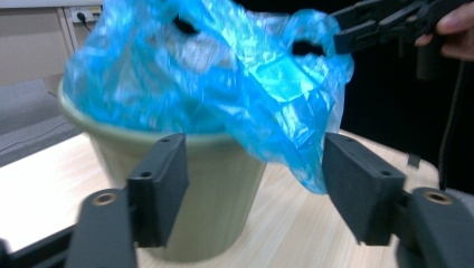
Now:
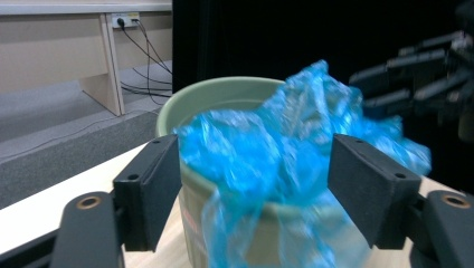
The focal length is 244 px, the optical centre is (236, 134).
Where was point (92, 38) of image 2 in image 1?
[50, 34]
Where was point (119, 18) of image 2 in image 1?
[78, 12]
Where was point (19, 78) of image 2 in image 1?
out of view
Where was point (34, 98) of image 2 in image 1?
out of view
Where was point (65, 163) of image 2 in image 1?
hidden
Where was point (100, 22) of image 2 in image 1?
[58, 17]
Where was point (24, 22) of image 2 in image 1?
out of view
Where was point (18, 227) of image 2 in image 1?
out of view
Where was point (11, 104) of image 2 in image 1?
out of view
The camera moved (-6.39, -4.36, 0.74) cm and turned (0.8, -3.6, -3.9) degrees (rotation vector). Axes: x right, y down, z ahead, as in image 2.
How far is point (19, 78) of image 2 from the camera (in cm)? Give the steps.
In image 1: out of view, so can't triangulate
Estimated depth ≈ 118.2 cm
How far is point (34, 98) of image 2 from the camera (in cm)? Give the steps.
In image 1: out of view, so can't triangulate
Estimated depth ≈ 173.4 cm
